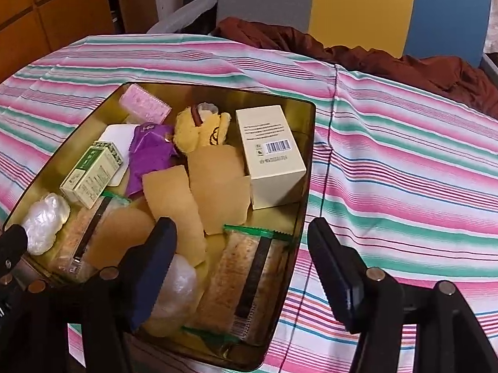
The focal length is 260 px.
Input: A robot must reject the incorrect claim about distance to the camera. Which does it reject: the green-edged snack bar packet near <236, 307> is nearer or the purple packet near <151, 150> is nearer?
Output: The purple packet is nearer.
Input: With a dark bar growing down from the image's top, would the green-edged snack bar packet near <236, 307> stay uncovered longer than the purple packet near <151, 150>?
Output: Yes.
Input: Which direction, left or right from the camera's perspective, does the purple packet near <151, 150> travel if someone pushes it directly away from the green-edged snack bar packet near <236, 307>?
Output: Left.
Input: If this image were projected onto a thin translucent screen, which side of the purple packet near <151, 150> would the green-edged snack bar packet near <236, 307> seem to be on, right or left, to someone standing behind the screen?
Output: Left.
Input: If a photographer sorted just the purple packet near <151, 150> and the green-edged snack bar packet near <236, 307> into near and far layers, would the purple packet near <151, 150> go in the background or the foreground?
Output: The background.
